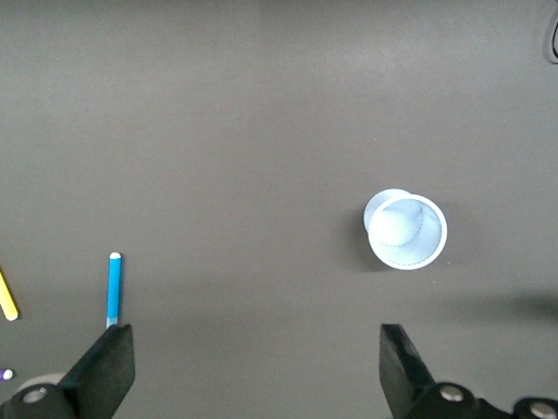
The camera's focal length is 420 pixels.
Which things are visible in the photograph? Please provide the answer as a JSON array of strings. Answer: ["pale cup", "blue pen-like object", "yellow pen-like object", "purple object with a white tip", "black gripper fingers", "grey surface"]
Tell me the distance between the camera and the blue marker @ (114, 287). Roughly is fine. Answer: about 62 cm
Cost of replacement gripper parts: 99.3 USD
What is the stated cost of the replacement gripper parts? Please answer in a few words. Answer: 99.3 USD
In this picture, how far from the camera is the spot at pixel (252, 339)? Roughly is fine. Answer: about 63 cm
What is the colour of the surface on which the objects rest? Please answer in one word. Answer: Grey
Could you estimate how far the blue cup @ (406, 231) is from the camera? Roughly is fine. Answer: about 58 cm
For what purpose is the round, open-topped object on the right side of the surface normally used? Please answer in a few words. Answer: Holding drinks
